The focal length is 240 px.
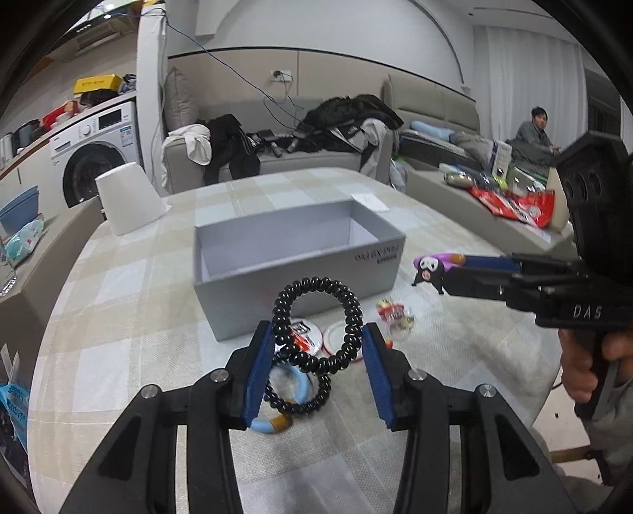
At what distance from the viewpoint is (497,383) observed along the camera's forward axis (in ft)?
0.490

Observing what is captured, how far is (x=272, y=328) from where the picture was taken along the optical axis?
4.57 inches

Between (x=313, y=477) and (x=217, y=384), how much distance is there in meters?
0.099

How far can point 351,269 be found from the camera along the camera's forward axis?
0.204 metres

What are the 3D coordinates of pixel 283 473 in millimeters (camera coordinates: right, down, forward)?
(-20, 123, 109)

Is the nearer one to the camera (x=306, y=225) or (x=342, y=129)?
(x=306, y=225)

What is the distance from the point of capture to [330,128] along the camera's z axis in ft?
4.400

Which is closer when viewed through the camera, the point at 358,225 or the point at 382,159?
the point at 358,225

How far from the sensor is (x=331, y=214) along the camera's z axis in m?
0.279

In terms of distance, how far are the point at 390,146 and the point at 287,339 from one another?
5.228ft

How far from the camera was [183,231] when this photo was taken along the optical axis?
1.133ft

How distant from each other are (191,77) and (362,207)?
1.826 meters

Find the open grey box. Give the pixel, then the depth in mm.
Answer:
[276, 269], 172 mm

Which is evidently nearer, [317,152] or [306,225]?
[306,225]

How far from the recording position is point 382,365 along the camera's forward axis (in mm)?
89

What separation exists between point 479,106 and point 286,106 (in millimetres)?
2892

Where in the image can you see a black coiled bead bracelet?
[348,312]

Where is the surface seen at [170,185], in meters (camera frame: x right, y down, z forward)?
(-0.713, -0.413, 0.986)

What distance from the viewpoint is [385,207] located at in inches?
16.76

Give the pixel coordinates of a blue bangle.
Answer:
(300, 378)
